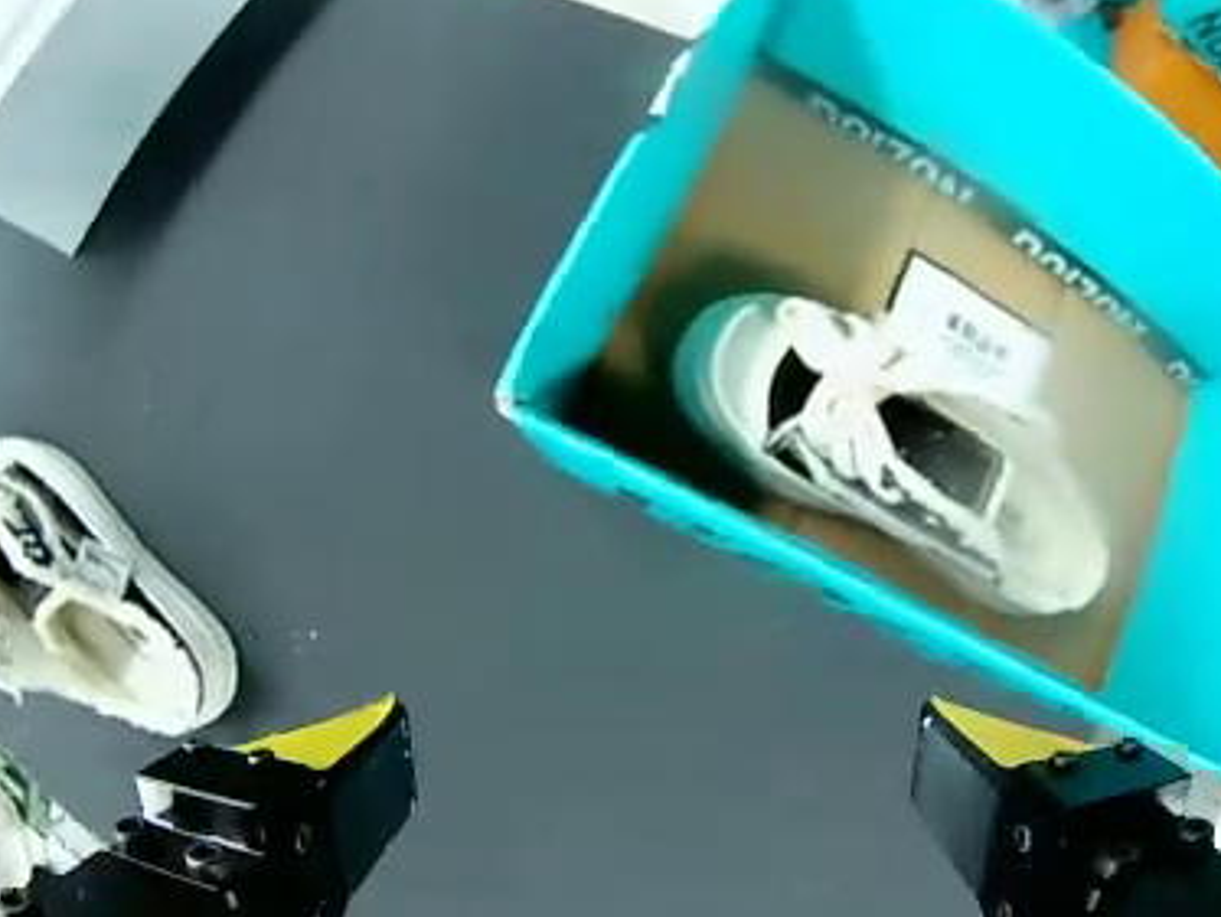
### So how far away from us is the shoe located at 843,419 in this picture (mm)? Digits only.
300

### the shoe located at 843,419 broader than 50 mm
yes

